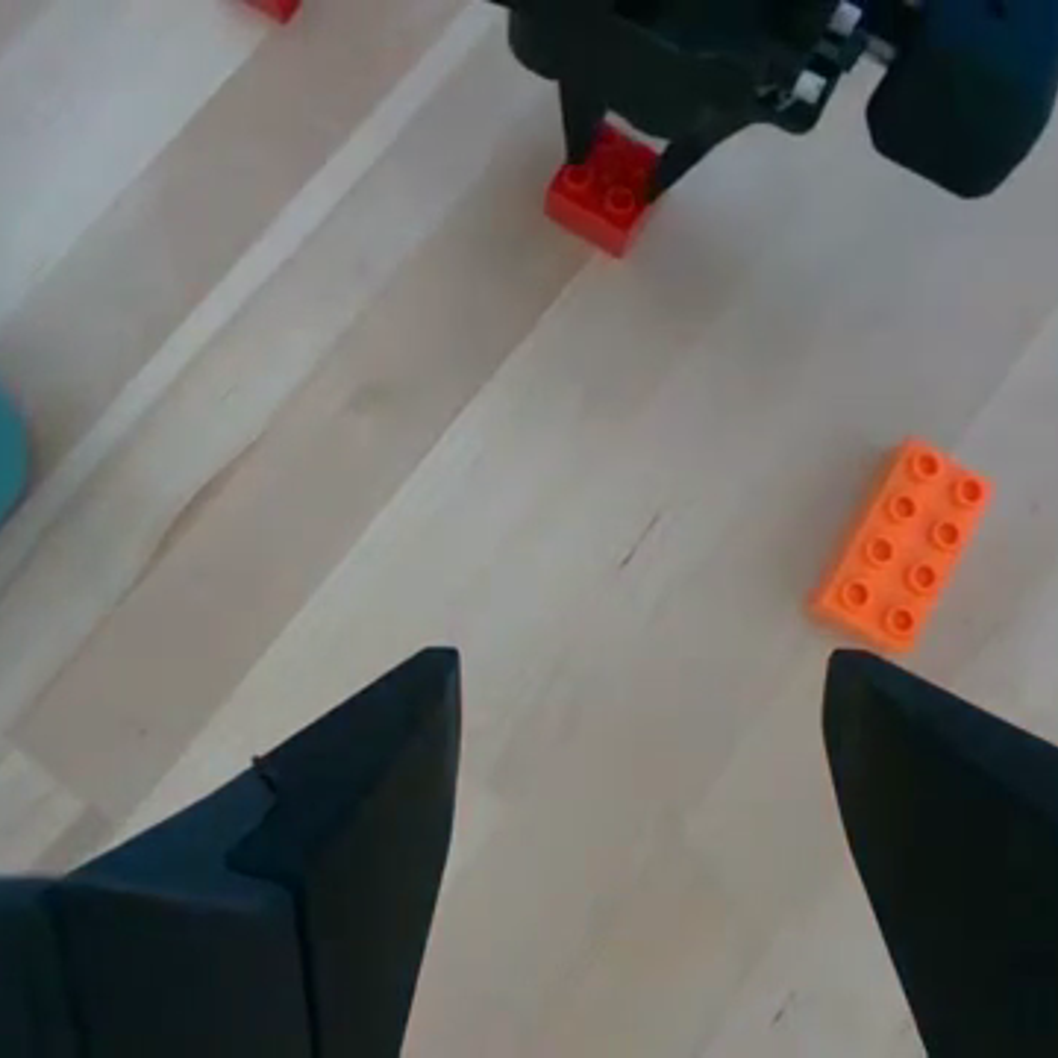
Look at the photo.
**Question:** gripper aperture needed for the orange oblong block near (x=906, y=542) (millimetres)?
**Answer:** 34 mm.

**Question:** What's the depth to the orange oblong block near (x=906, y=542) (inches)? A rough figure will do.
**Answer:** 12 in.

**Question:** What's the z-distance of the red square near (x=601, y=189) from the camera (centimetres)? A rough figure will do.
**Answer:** 32 cm.

